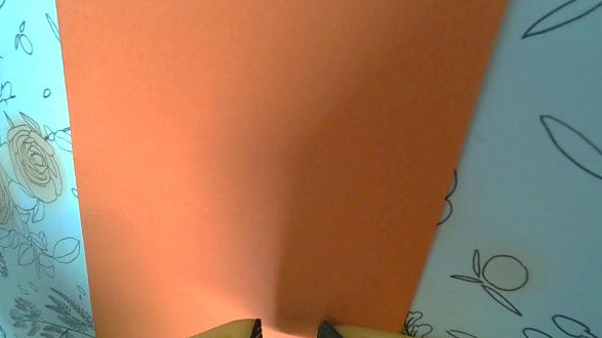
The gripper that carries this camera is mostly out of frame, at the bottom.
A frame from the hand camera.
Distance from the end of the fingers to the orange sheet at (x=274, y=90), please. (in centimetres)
5.6 cm from the fingertips.

